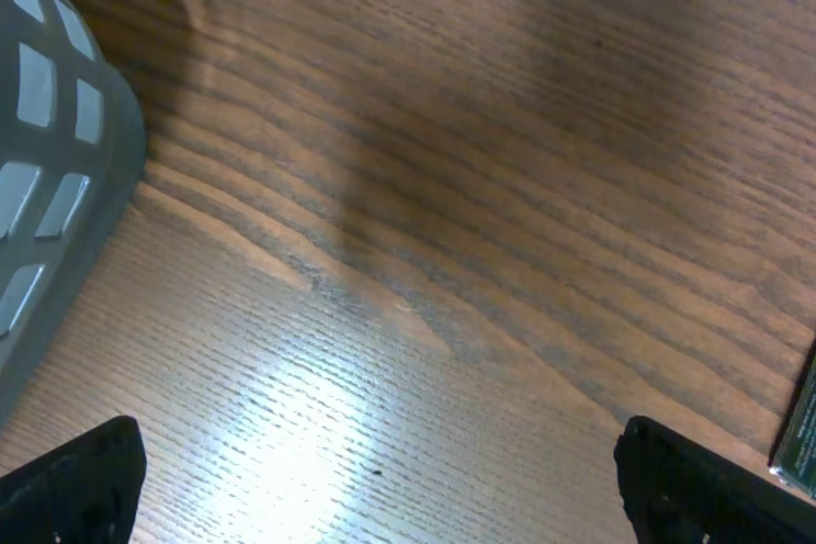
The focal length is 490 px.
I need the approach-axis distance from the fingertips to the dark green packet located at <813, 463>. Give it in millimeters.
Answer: 55
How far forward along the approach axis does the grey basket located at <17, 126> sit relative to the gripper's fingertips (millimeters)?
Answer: 52
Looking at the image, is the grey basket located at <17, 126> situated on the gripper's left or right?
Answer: left
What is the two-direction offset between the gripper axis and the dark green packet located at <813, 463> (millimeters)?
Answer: right 155, then down 64
